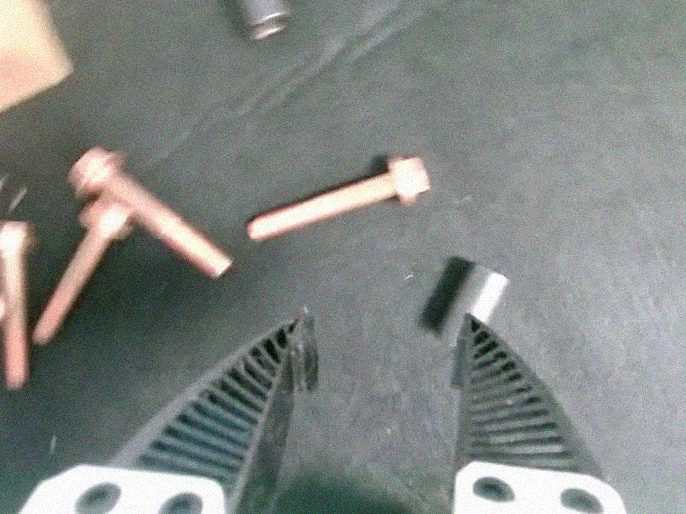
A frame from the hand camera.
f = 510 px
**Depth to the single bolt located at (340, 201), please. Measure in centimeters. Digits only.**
20.8

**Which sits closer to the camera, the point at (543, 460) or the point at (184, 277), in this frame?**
point at (543, 460)

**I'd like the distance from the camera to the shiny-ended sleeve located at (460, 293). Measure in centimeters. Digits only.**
20.7

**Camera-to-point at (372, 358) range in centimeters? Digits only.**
22.4

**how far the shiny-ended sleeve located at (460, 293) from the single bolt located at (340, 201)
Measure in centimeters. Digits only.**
6.2

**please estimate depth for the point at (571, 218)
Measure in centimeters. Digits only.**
20.8

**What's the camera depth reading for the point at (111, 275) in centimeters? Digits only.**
23.3

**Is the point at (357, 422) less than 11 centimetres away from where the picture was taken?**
No

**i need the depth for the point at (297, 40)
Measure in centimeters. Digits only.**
21.3

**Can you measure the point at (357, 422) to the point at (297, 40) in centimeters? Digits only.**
16.7

